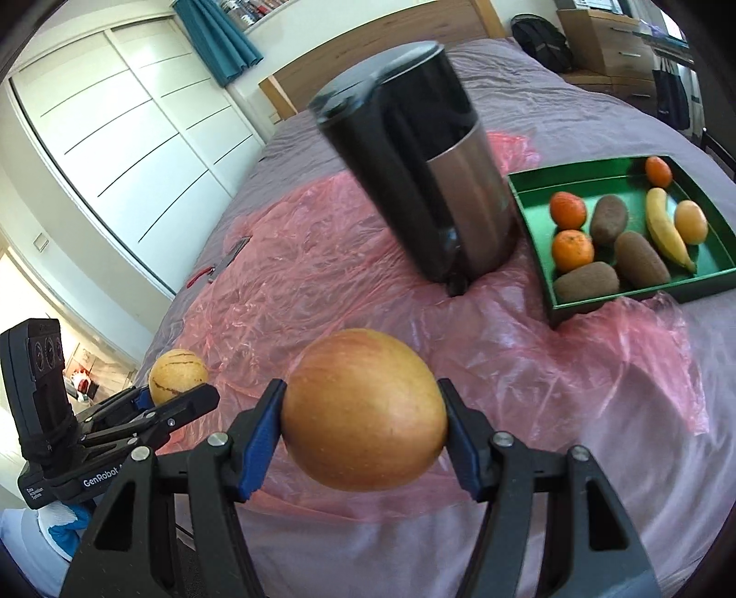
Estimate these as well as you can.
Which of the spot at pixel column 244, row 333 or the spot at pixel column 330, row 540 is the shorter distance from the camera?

The spot at pixel column 330, row 540

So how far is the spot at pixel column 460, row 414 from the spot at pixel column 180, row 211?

Approx. 1463 mm

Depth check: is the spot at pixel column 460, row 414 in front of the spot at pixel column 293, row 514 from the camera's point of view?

Yes

